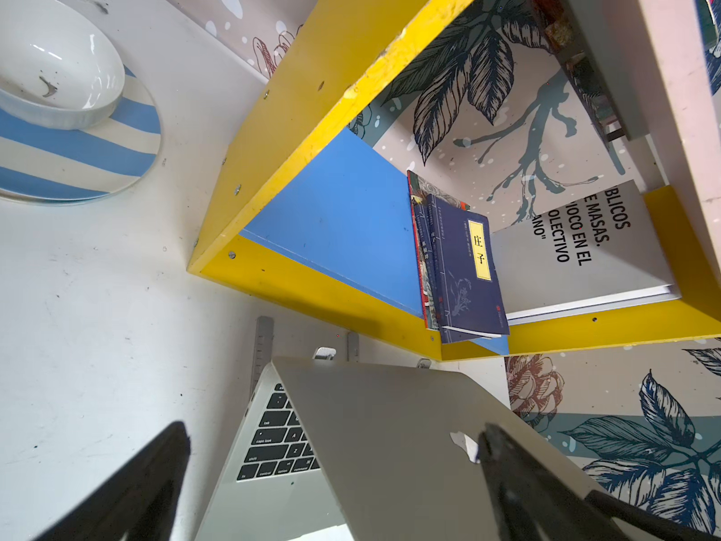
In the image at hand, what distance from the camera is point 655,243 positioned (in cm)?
41.3

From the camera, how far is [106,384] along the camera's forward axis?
27.5cm

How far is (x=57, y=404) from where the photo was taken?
9.80 inches

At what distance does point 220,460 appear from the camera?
326 mm

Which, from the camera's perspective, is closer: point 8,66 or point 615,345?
point 8,66

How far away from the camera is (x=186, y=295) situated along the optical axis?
0.345 meters

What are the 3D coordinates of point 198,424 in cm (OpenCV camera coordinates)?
(-17.7, 15.6, 32.0)

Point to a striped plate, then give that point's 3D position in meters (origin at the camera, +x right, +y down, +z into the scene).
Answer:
(50, 154), at (-0.313, -0.110, 0.279)

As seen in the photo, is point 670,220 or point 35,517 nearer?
point 35,517

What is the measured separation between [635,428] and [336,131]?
0.861m

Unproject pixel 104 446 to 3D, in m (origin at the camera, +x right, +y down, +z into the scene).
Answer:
(-0.235, 0.151, 0.263)

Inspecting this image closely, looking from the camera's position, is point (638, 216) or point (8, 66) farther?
point (638, 216)

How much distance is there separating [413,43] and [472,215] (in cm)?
40.9

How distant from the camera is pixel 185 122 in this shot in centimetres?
40.0

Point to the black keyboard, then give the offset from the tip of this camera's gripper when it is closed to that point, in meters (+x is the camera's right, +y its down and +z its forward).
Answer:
(280, 445), offset (-0.070, 0.108, 0.192)

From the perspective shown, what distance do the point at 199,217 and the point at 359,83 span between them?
313mm

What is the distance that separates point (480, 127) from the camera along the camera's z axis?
2.231 feet

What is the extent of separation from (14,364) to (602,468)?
98.3 centimetres

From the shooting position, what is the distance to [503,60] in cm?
56.0
